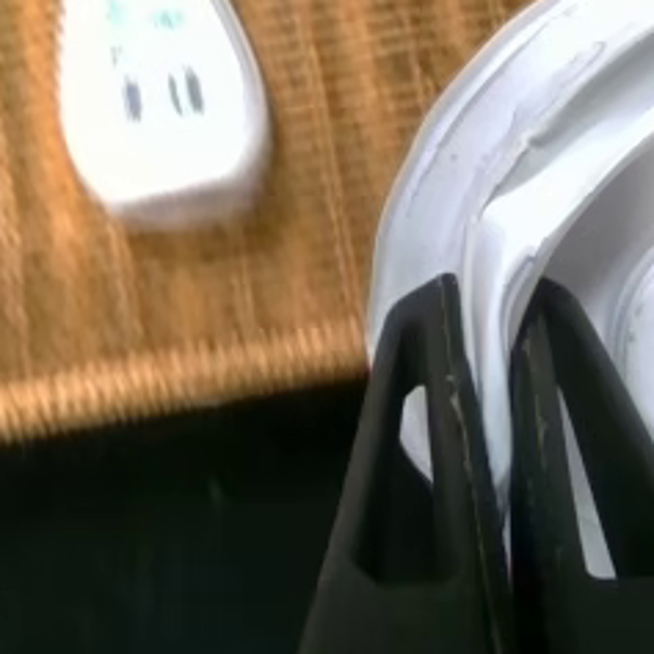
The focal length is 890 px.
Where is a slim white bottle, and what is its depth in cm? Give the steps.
Position in the image: (144, 15)
Edges: (58, 41), (239, 21)
Apparent size = √((239 - 58)² + (41 - 21)²) = 182 px
Physical size ≈ 4.2 cm
Depth = focal length × physical size / apparent size = 890 × 4.2 / 182 = 20.5 cm
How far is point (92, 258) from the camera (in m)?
0.23
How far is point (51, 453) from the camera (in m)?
0.23
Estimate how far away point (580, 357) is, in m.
0.10
